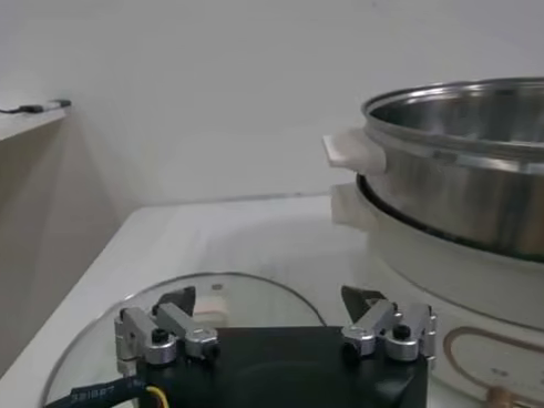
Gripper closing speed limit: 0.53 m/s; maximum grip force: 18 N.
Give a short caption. Gripper near a two-tier cooking pot
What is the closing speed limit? 0.53 m/s
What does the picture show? A black and silver gripper is over a white surface, with a round glass lid and a stacked metal and white pot nearby.
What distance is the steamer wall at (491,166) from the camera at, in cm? 22.4 centimetres
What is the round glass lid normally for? It covers a pot or pan during cooking.
